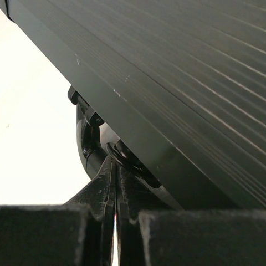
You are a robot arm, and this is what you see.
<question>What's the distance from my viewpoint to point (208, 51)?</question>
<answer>6.5cm.</answer>
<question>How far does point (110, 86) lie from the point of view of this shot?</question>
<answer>8.1cm.</answer>
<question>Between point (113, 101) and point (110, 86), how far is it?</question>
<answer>0.5cm.</answer>
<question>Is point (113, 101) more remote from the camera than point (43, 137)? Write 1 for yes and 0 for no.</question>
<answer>0</answer>
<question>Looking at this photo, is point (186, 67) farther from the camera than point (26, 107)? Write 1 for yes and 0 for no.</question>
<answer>0</answer>
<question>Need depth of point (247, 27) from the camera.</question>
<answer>6.3cm.</answer>
